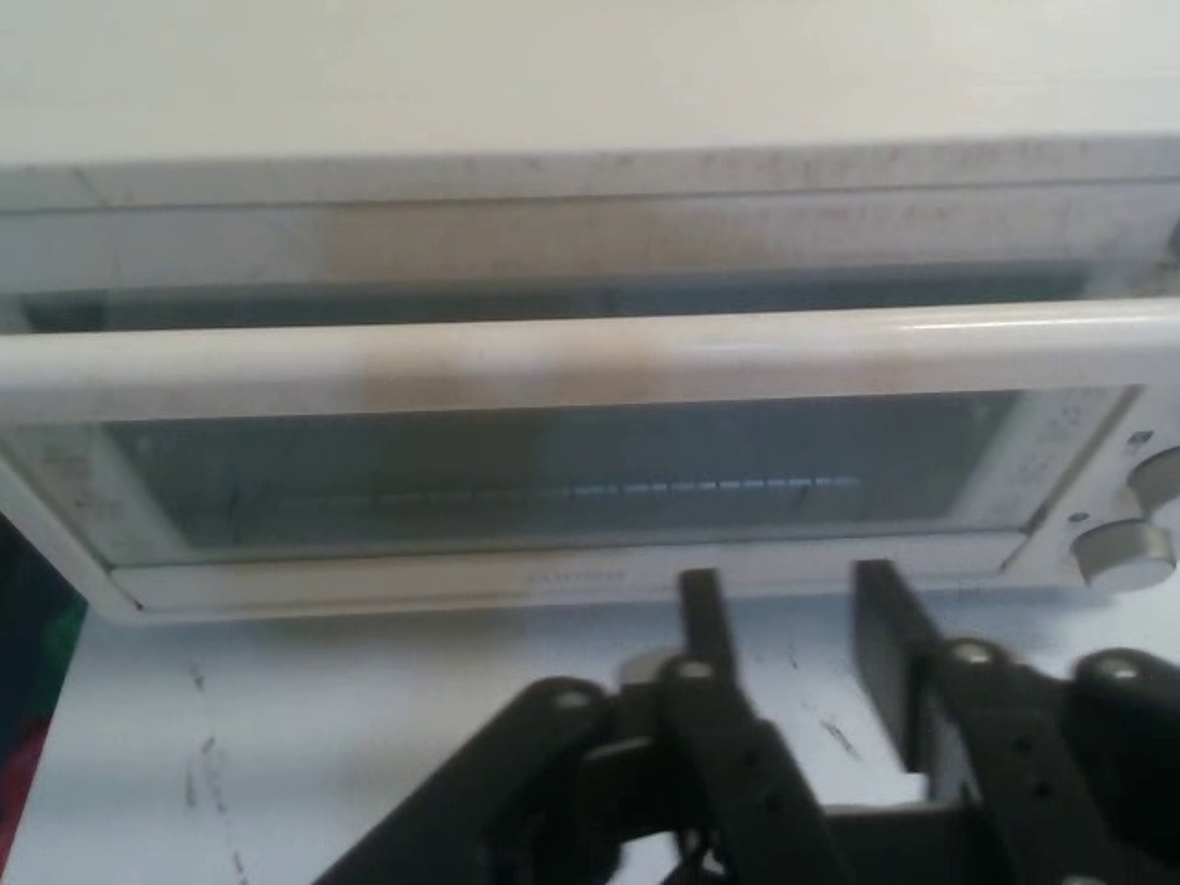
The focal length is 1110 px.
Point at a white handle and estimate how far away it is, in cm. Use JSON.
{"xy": [214, 373], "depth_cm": 26.7}
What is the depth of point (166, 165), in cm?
27.9
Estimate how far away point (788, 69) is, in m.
0.296
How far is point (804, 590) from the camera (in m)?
0.528
